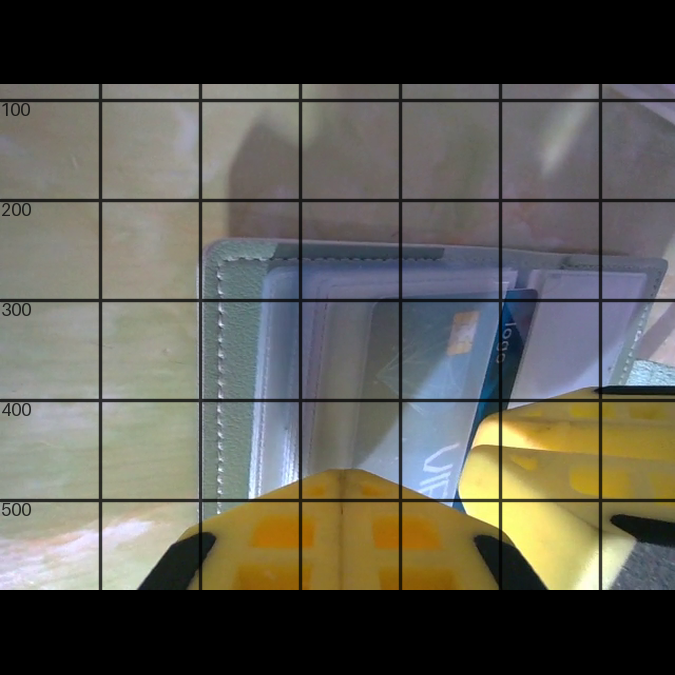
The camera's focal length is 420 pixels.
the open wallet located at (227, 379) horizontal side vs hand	left
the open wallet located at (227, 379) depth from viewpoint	8.3cm
